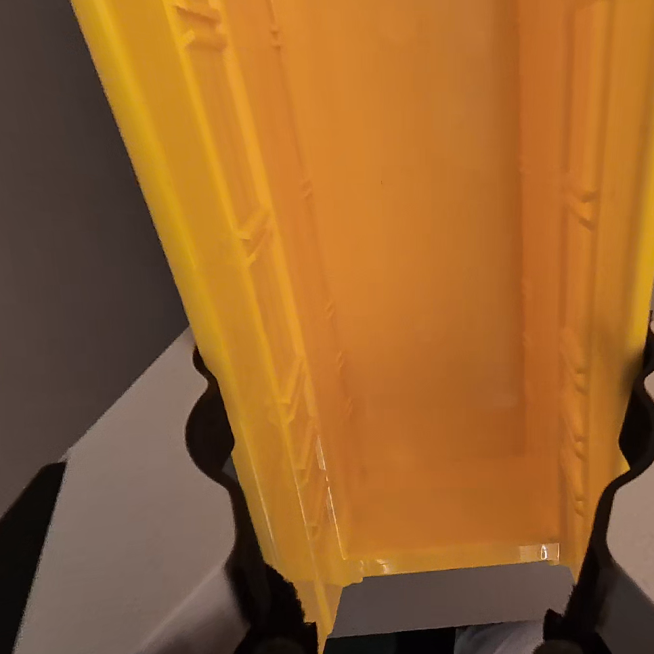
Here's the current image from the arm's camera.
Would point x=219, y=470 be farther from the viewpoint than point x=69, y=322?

Nope.

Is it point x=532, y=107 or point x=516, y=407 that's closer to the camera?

Point x=532, y=107.

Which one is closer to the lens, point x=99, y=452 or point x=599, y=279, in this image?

Point x=99, y=452.

